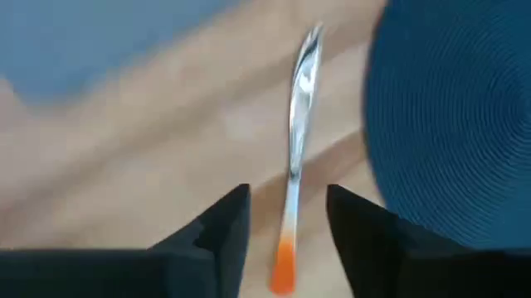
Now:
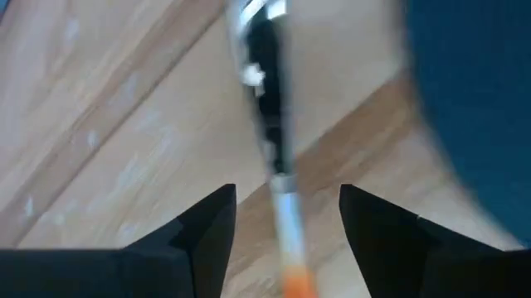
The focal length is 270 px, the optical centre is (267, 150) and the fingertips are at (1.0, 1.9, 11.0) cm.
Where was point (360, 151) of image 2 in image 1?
[337, 167]
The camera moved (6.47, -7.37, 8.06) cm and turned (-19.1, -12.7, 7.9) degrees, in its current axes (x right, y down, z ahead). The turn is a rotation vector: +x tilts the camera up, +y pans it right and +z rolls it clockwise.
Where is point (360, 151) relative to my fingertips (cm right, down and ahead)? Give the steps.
Match in image 1: (337, 167)
Lens distortion: small
With the camera's turn undone = (337, 167) rotated by (19.1, 12.7, -7.9) degrees = (406, 56)
Disparity in y = 56 - 151 = -95 px
Pixels from centre = 56 - 150 = -94 px
Depth = (focal length * move down - pixels from centre * move ahead) / disparity = (270 * (-7.37) - (-94) * 8.06) / (-95) = (-1989.9 - (-757.64)) / (-95) = -1232.26 / (-95) = 13.0 cm
Right of the camera = (x - centre x) * depth / focal length = (360 - 267) * 13.0 / 270 = 4.5 cm
Down from the camera = (y - centre y) * depth / focal length = (151 - 150) * 13.0 / 270 = 0.0 cm
From the fingertips = (right, down, depth) - fingertips = (4.5, 0.0, 13.0) - (1.0, 1.9, 11.0) = (3.5, -1.9, 2.0) cm
If I closed now, would that point be between the fingertips? no
